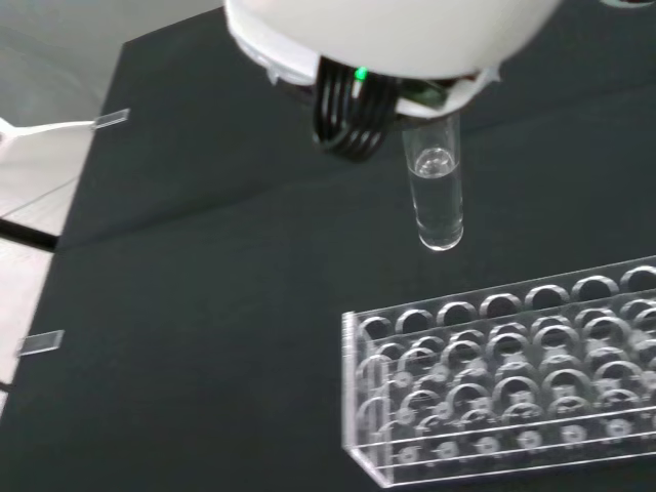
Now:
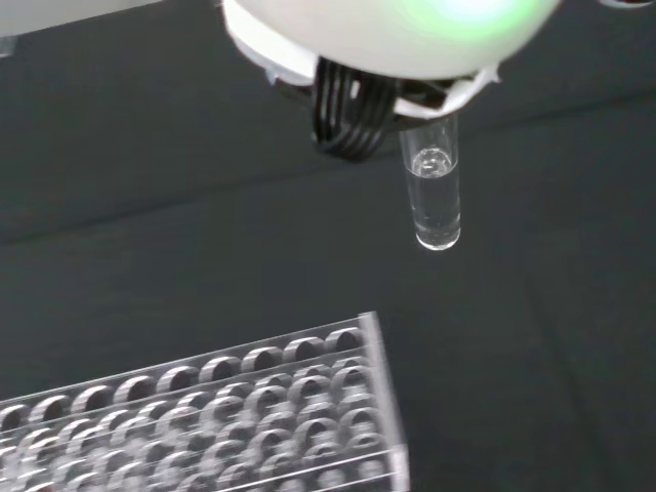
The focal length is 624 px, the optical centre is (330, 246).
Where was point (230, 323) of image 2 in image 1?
[592, 241]
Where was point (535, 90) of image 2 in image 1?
out of view
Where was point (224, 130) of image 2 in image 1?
[545, 42]
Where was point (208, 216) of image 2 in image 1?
[544, 132]
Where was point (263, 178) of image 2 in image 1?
[603, 88]
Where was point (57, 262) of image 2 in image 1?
[389, 185]
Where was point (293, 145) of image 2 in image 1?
[633, 49]
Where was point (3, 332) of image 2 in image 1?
[349, 250]
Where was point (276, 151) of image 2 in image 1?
[612, 58]
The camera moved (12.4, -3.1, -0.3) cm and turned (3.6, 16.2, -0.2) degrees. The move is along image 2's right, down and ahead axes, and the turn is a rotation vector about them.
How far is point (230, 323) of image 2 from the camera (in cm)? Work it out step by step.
Same point in image 1: (592, 241)
Lens distortion: small
Corrected for the turn = (592, 241) rotated by (-3.6, -16.2, 0.2) degrees = (402, 280)
Parallax in x = 402 - 230 = 172 px
Pixels from centre = 402 - 330 = 72 px
Depth = (focal length * move right - pixels from centre * move ahead) / parallax = (624 * 12.4 - 72 * (-0.3)) / 172 = (7737.6 - (-21.6)) / 172 = 7759.2 / 172 = 45.1 cm
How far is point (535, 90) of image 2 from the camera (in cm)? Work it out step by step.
Same point in image 1: out of view, so can't triangulate
Depth by eye: about 56.6 cm
